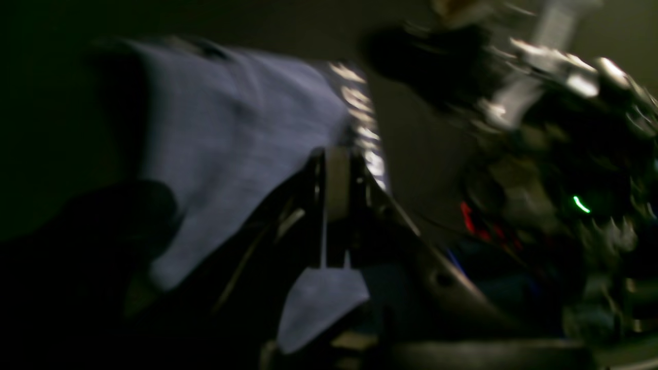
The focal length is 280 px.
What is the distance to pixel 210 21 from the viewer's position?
0.23 meters

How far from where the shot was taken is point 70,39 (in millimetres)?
172

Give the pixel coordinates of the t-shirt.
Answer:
[231,139]

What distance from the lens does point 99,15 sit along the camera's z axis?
0.18 metres

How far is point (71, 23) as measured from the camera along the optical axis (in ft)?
0.57
